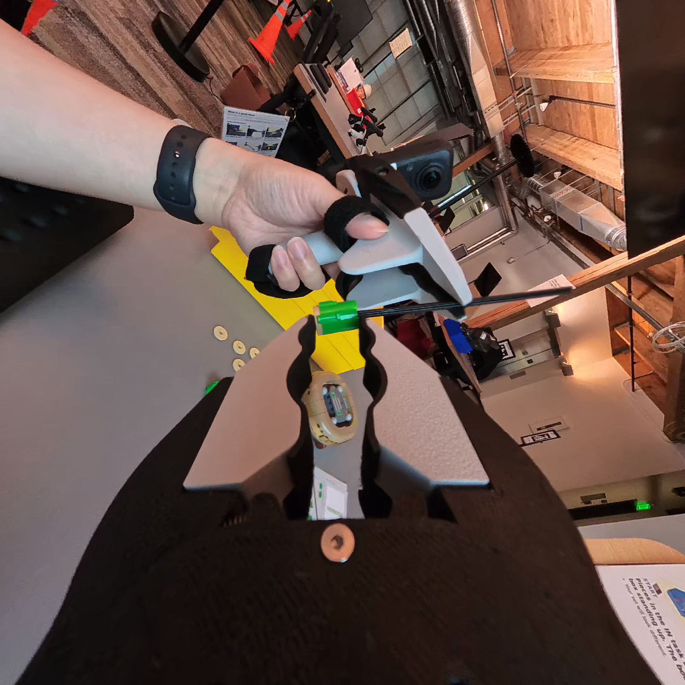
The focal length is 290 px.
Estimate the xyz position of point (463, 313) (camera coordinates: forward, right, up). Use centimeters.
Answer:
(15.8, 6.7, 1.6)

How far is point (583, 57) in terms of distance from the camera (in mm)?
3471

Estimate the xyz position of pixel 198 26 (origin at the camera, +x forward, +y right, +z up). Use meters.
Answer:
(1.901, -0.955, 2.092)

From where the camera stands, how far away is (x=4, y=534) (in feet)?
0.500

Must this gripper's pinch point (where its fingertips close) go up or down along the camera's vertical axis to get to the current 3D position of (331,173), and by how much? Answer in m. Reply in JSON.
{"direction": "up", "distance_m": 0.129}

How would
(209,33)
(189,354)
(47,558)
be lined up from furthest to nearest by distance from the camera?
1. (209,33)
2. (189,354)
3. (47,558)

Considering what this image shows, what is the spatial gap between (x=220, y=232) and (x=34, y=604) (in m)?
0.342

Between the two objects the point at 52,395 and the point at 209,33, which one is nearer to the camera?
the point at 52,395

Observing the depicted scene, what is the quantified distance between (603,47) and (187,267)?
545.8cm

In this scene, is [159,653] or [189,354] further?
[189,354]

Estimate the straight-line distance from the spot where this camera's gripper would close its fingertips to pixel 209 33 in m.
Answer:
4.060

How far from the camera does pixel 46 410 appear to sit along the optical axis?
18.6cm

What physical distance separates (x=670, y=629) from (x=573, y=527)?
0.453 meters

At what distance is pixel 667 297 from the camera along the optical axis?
4.213m

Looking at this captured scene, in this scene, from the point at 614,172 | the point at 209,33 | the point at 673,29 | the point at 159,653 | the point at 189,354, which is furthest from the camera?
the point at 614,172

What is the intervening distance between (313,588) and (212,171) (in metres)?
0.243

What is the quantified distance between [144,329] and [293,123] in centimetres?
169.7

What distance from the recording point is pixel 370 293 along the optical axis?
0.650 feet

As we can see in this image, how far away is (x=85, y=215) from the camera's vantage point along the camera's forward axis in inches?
9.43

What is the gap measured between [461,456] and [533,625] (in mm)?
31

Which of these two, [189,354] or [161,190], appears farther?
[189,354]

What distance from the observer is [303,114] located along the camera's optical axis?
4.576 feet

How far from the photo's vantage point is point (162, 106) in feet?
5.317

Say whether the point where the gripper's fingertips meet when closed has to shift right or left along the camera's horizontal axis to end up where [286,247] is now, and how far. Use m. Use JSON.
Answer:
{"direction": "left", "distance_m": 0.038}

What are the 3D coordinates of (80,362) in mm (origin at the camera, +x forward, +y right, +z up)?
(212, -193, -15)

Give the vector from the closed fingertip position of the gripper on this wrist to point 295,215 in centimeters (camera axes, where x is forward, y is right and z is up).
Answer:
(5.3, -3.2, 7.8)

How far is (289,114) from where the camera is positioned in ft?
4.075
